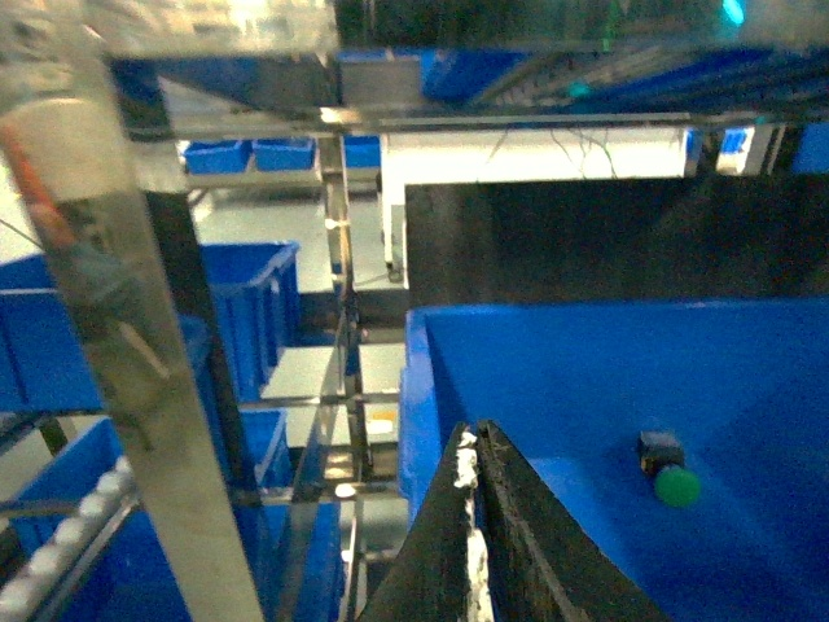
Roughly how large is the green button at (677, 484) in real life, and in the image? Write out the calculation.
Real size: about 3.5 cm
Opposite edges: (677, 467), (677, 507)
Size in pixels = 507 - 467 = 40 px
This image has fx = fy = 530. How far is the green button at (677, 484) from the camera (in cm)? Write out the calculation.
Distance from the camera = focal length * real size / size in pixels = 530 * 3.5 / 40 = 46.4 cm
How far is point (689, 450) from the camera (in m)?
0.531
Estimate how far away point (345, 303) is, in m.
0.969
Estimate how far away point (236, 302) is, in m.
0.652
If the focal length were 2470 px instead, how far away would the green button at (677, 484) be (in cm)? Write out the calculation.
Distance from the camera = focal length * real size / size in pixels = 2470 * 3.5 / 40 = 216.1 cm
